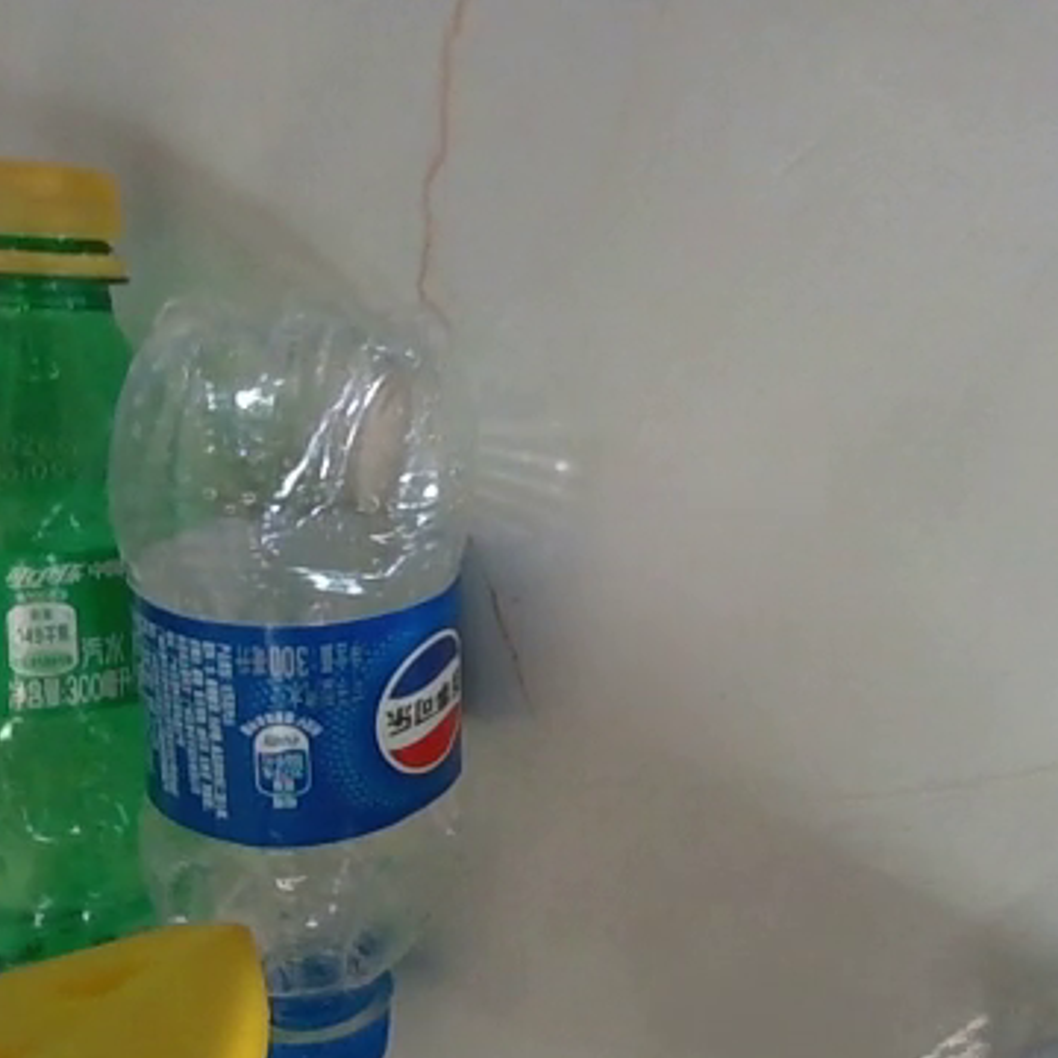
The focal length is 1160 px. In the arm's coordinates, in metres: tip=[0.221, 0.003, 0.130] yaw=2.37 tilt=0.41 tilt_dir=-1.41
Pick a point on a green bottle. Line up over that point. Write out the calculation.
Green bottle: at (13, 659)
Spot straight below the gripper: (914, 621)
Error right in the image: about -0.149 m
Error up in the image: about -0.006 m
Image right, in the arm's axes = (cos(yaw), sin(yaw)) = (cos(2.37), sin(2.37)) = (-0.717, 0.697)
Image up, in the arm's axes = (-sin(yaw), cos(yaw)) = (-0.697, -0.717)
Move = error right * image right + error up * image up = -0.149 * (-0.717, 0.697) + (-0.006) * (-0.697, -0.717) = (0.111, -0.100) m
Goal = tip + move = (0.221, 0.003) + (0.111, -0.100) = (0.332, -0.097) m
Length of the move = sqrt(0.111^2 + (-0.100)^2) = 0.149 m
Lined up before the move (within 0.02 m)? 0.149 >= 0.02, so no
